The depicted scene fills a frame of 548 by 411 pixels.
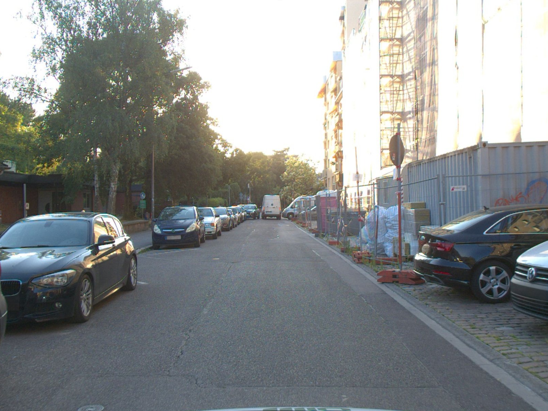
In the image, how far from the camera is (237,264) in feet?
46.8

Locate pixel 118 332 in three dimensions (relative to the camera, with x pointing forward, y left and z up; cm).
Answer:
(668, 187, -146)

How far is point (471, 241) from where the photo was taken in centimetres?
843

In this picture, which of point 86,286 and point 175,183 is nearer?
point 86,286

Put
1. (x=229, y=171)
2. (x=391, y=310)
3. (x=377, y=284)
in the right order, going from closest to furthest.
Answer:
(x=391, y=310)
(x=377, y=284)
(x=229, y=171)

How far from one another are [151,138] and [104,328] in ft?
74.6

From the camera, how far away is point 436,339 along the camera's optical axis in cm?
645

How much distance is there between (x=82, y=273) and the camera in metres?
7.11

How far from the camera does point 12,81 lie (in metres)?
26.1

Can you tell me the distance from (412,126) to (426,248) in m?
21.2

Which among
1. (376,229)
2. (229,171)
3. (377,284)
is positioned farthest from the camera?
(229,171)

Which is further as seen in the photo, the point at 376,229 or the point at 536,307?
the point at 376,229

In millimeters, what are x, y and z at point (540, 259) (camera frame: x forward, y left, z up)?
(6385, -3087, -599)

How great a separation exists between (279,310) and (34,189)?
46.5m

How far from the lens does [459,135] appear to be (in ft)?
72.9

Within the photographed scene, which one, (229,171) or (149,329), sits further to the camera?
(229,171)

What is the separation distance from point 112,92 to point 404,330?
2289cm

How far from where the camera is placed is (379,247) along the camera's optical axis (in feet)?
54.5

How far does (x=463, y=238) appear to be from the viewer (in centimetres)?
845

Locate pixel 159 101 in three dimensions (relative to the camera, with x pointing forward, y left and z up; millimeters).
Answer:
(29285, 6062, 5222)

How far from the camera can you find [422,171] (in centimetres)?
1529

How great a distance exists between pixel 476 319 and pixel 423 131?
20.7 metres

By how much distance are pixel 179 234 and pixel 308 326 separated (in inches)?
517
